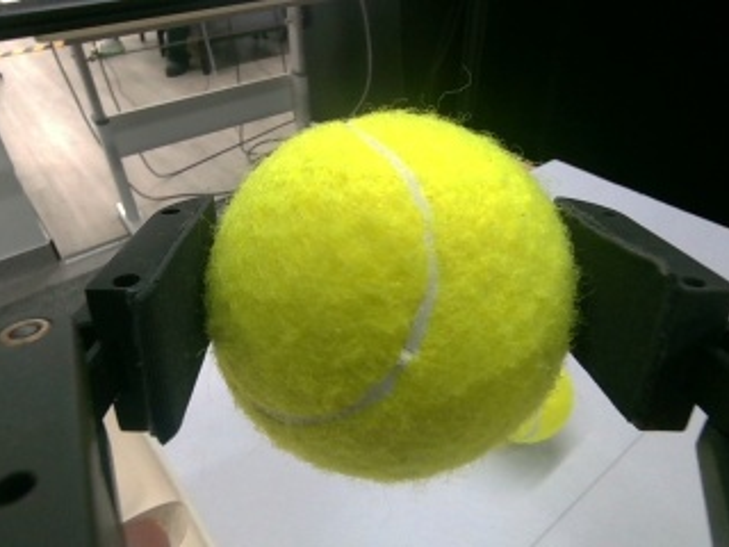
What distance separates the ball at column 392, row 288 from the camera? About 7.7 centimeters from the camera.
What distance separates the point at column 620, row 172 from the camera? About 130.8 centimeters from the camera.
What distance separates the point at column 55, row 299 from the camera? About 146.5 centimeters from the camera.
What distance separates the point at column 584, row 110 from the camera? About 134.5 centimeters from the camera.
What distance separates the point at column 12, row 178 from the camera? About 146.5 centimeters from the camera.
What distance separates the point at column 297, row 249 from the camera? About 8.1 centimeters from the camera.
